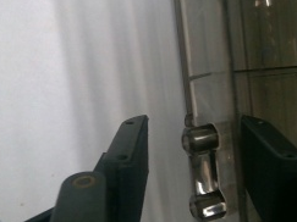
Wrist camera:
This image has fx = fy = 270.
Prompt: How far off is the spot at pixel x=237, y=171 from whoever took this picture?
Response: 9.2 cm

Prompt: How far does the spot at pixel x=108, y=118 lie from the point of view of this shot?
Response: 17.1 cm

Prompt: the depth at the spot at pixel x=167, y=177?
Response: 18.3 cm

Prompt: So how far away from us is the spot at pixel x=167, y=146 in this picture?
Response: 18.3 cm

Prompt: Say the depth of the spot at pixel x=105, y=56.
Response: 17.1 cm

